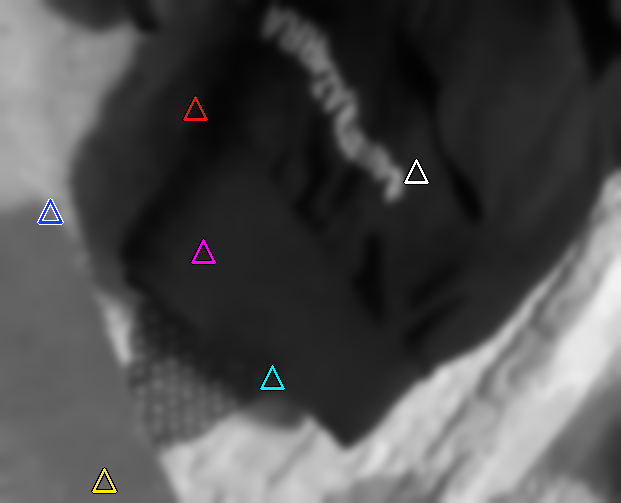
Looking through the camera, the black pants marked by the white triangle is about 16.1 cm away.
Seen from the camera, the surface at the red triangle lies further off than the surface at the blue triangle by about 6.0 cm.
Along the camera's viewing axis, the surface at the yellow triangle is 8.7 cm out.
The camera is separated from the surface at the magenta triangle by 13.8 cm.
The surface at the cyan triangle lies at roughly 16.5 cm from the camera.
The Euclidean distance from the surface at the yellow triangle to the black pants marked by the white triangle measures 11.4 cm.
